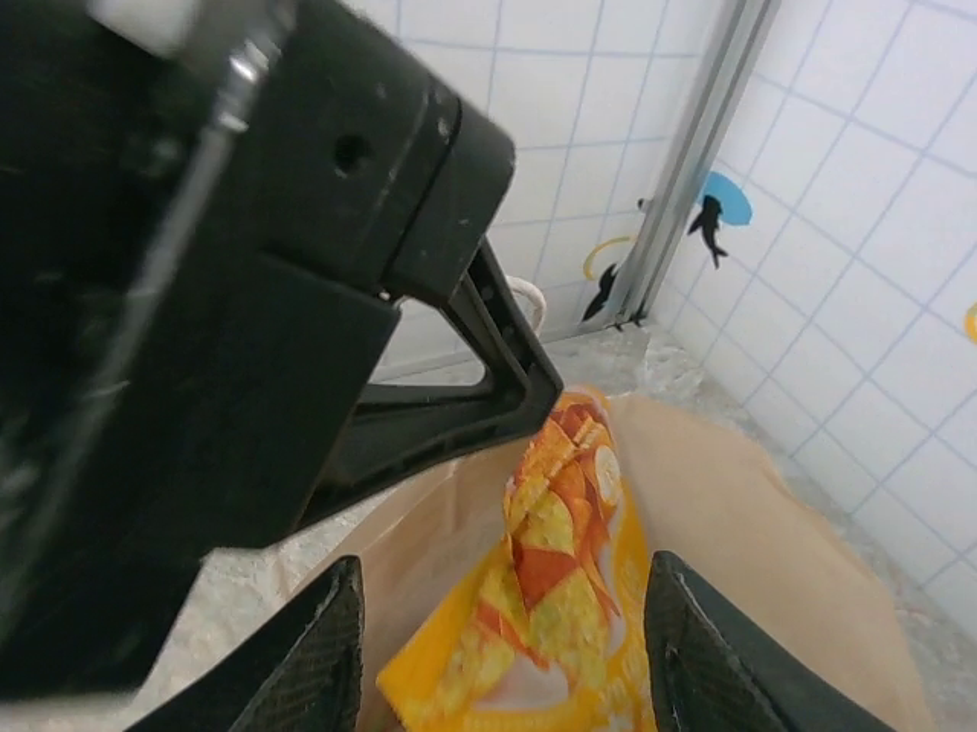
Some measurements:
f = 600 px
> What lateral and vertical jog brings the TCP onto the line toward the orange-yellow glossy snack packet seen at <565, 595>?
Right: 1.8 centimetres, down: 6.1 centimetres
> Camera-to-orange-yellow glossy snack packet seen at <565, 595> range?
17.1 centimetres
